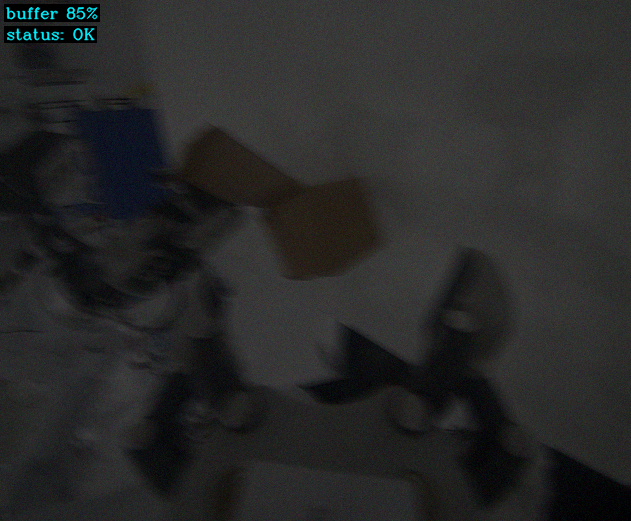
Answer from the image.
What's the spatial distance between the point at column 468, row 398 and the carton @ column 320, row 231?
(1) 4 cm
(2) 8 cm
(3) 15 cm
(3) 15 cm
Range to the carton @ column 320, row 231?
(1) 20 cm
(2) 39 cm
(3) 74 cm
(1) 20 cm
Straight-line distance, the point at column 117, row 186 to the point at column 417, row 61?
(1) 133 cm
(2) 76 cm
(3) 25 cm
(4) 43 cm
(1) 133 cm
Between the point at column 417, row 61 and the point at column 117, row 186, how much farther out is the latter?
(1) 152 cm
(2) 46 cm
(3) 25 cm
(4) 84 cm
(4) 84 cm
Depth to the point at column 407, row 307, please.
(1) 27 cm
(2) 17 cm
(1) 27 cm
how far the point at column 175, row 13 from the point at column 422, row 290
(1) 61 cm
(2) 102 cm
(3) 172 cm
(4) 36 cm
(1) 61 cm
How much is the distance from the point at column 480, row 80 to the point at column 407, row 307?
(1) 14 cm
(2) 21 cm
(2) 21 cm
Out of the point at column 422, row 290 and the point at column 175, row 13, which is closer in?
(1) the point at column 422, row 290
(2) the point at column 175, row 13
(1) the point at column 422, row 290
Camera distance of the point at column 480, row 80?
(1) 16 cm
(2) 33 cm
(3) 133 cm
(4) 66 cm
(1) 16 cm
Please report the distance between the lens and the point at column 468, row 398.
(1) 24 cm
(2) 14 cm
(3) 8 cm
(3) 8 cm
